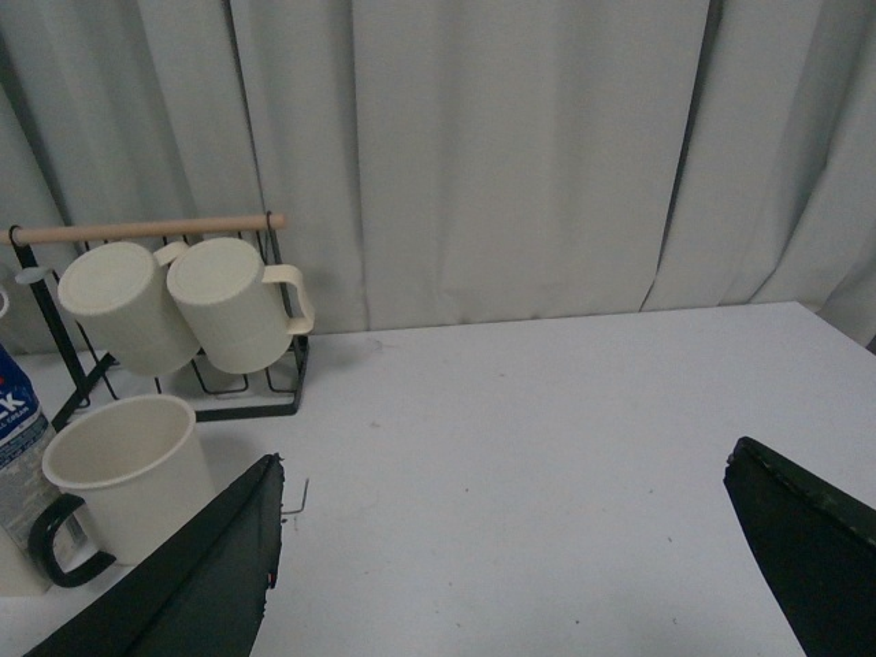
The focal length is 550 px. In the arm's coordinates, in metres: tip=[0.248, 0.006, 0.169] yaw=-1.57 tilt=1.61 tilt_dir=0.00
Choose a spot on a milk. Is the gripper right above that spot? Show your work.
Milk: at (15, 438)
Spot straight below the gripper: below the image
Gap right in the image ≈ -0.262 m
Gap up in the image ≈ 0.176 m
Image right, in the arm's axes = (cos(yaw), sin(yaw)) = (cos(-1.57), sin(-1.57)) = (0.001, -1.000)
Image up, in the arm's axes = (-sin(yaw), cos(yaw)) = (1.000, 0.001)
Move = gap right × image right + gap up × image up = -0.262 × (0.001, -1.000) + 0.176 × (1.000, 0.001) = (0.176, 0.262) m
New position = tip + move = (0.248, 0.006) + (0.176, 0.262) = (0.424, 0.268) m
Distance to move = √(0.176² + 0.262²) = 0.316 m
Lined up (within 0.02 m)? 0.316 ≥ 0.02, so no
